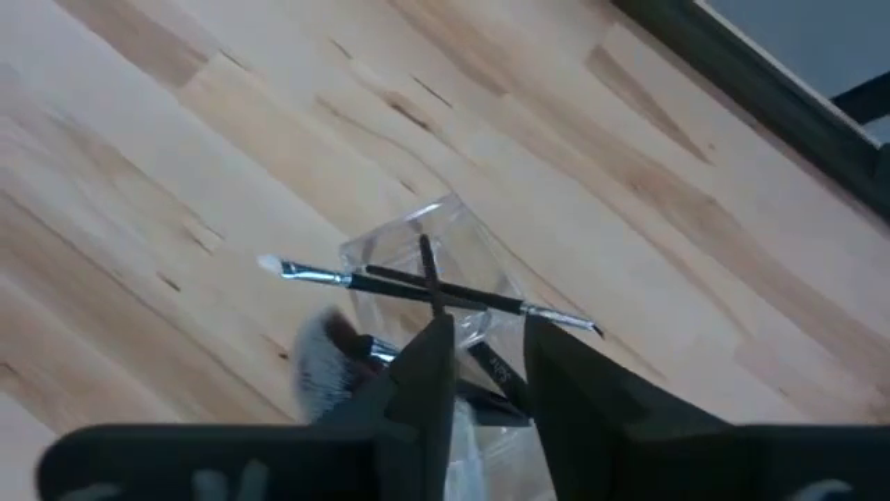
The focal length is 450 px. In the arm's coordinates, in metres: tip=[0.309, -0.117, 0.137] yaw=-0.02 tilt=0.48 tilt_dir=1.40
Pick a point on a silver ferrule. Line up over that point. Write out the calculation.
Silver ferrule: pixel (295, 272)
Spot straight below the gripper: (443, 313)
Offset right in the picture ≈ -0.084 m
Offset up in the picture ≈ 0.023 m
Picture right, in the arm's axes = (cos(yaw), sin(yaw)) = (cos(-0.02), sin(-0.02)) = (1.000, -0.020)
Picture up, in the arm's axes = (-sin(yaw), cos(yaw)) = (0.020, 1.000)
Move = offset right · picture right + offset up · picture up = -0.084 · (1.000, -0.020) + 0.023 · (0.020, 1.000) = (-0.084, 0.025) m
Target = tip + move = (0.309, -0.117) + (-0.084, 0.025) = (0.225, -0.092) m
Distance to move = √((-0.084)² + 0.025²) = 0.088 m
Lined up already (within 0.02 m)? 0.088 ≥ 0.02, so no
